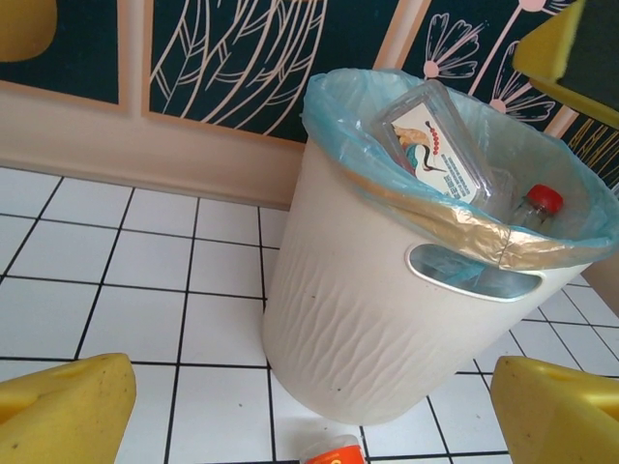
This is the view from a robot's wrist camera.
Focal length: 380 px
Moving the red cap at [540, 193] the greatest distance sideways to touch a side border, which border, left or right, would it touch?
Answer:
Left.
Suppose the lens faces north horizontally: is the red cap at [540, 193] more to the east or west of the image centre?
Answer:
East.
